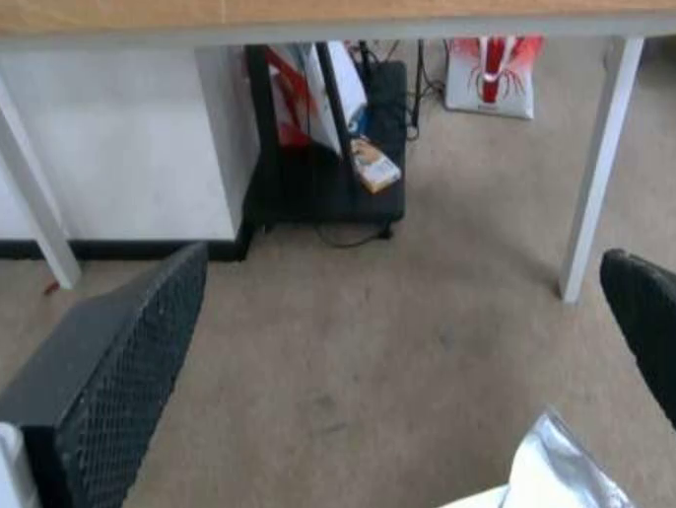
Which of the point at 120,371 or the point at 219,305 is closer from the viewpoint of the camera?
the point at 120,371

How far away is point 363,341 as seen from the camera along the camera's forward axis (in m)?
1.042

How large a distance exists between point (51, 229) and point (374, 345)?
0.794 m

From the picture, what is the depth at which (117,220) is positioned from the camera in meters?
1.212

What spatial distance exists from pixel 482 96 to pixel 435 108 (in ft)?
0.541

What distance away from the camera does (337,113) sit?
1141mm

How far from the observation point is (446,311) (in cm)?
107.6

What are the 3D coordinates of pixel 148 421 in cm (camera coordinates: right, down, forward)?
(-3.6, 2.4, 9.2)

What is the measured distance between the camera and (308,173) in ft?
4.281

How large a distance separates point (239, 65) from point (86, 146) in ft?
1.258

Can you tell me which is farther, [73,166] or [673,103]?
[673,103]

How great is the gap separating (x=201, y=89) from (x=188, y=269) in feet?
3.198

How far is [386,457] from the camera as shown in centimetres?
87.8

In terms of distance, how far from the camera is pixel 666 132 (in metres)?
1.434

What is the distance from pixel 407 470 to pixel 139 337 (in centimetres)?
83.5

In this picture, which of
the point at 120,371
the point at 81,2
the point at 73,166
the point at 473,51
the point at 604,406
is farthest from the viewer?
the point at 473,51

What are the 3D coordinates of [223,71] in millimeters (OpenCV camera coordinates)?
(-267, -319, 1118)

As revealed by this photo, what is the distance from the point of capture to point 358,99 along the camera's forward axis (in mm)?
1307

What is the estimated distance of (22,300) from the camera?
121.5 cm

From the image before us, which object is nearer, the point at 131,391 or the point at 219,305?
the point at 131,391

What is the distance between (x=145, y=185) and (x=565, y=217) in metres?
1.062

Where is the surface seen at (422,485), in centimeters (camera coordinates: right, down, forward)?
(14.8, 30.5, 83.8)

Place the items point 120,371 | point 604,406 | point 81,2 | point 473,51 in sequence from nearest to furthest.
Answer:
point 120,371 < point 81,2 < point 604,406 < point 473,51
